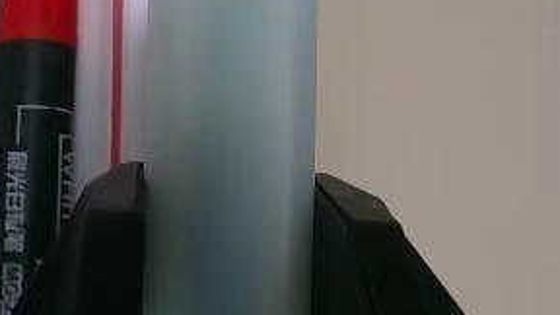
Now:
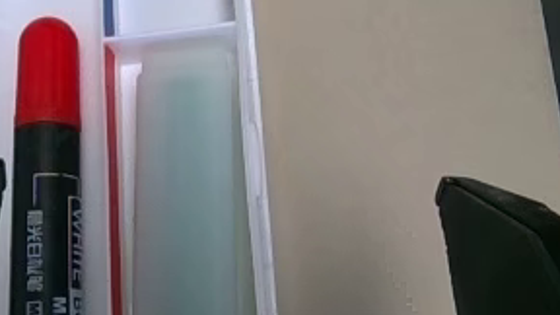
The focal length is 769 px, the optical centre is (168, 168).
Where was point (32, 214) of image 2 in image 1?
[13, 156]
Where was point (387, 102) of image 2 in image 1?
[458, 45]
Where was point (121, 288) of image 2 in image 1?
hidden
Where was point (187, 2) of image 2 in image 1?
out of view
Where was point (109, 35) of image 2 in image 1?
out of view
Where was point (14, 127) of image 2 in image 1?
out of view
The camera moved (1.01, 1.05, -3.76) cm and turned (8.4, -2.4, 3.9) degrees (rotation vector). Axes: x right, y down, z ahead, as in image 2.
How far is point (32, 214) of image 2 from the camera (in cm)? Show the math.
Same point in image 1: (13, 156)
Lens distortion: small
With the camera's turn undone = (13, 156) rotated by (-8.4, 2.4, -3.9) degrees = (48, 278)
Disparity in y = 278 - 214 = 64 px
Pixels from centre = 278 - 168 = 110 px
Depth = (focal length * move down - pixels from centre * move ahead) / disparity = (769 * 1.05 - 110 * (-3.76)) / 64 = (807.45 - (-413.6)) / 64 = 1221.05 / 64 = 19.1 cm
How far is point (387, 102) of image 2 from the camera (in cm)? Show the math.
Same point in image 1: (458, 45)
Lens distortion: small
With the camera's turn undone = (458, 45) rotated by (-8.4, 2.4, -3.9) degrees = (486, 137)
Disparity in x = 486 - 387 = 99 px
Pixels from centre = 486 - 168 = 318 px
Depth = (focal length * move right - pixels from centre * move ahead) / disparity = (769 * 1.01 - 318 * (-3.76)) / 99 = (776.69 - (-1195.68)) / 99 = 1972.37 / 99 = 19.9 cm
